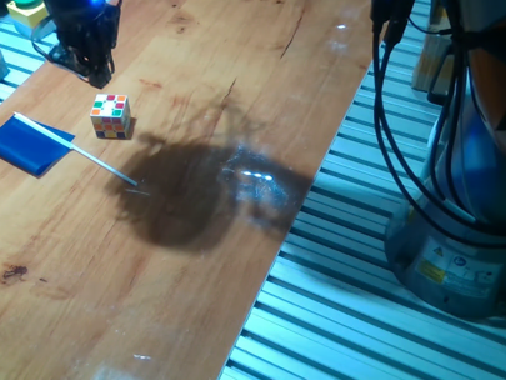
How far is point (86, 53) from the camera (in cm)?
77.1
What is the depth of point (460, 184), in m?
0.674
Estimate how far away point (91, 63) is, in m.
0.788
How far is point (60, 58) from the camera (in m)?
0.737
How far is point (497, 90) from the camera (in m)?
0.497
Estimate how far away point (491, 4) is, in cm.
47.6
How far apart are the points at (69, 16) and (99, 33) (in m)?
0.067
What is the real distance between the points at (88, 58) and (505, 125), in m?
0.517
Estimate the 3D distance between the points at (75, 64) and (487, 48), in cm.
49.7
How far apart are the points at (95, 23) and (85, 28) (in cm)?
1.6
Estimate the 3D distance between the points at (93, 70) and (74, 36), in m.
0.067
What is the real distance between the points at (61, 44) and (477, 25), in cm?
49.1
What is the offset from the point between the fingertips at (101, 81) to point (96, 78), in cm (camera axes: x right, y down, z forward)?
-0.3, -0.2, -2.4
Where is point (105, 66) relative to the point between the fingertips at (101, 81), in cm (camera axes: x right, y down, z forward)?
1.0, -1.9, -2.2
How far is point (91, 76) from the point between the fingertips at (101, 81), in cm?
3.4
